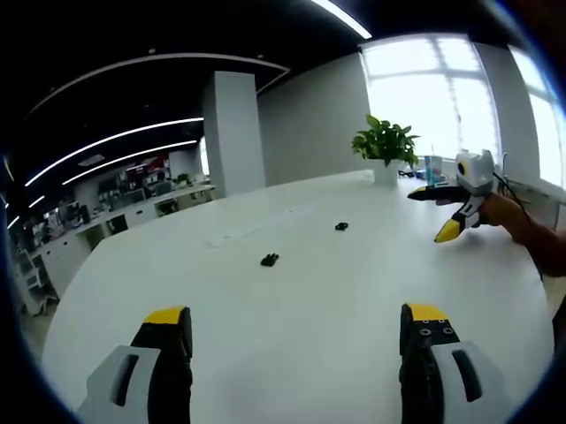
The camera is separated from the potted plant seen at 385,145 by 75.1 centimetres.
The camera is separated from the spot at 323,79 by 227.3 centimetres.
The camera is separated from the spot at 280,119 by 314.5 centimetres.
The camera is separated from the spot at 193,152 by 481.0 centimetres.
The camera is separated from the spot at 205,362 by 10.6 centimetres.
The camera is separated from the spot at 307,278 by 22.3 centimetres.
